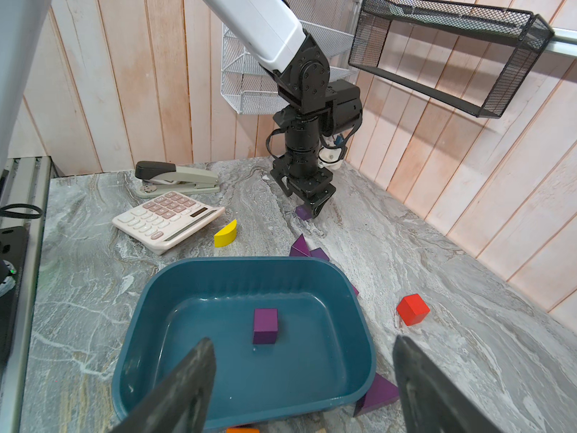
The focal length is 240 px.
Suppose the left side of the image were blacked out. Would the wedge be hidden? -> no
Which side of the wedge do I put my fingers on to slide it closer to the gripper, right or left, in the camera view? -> right
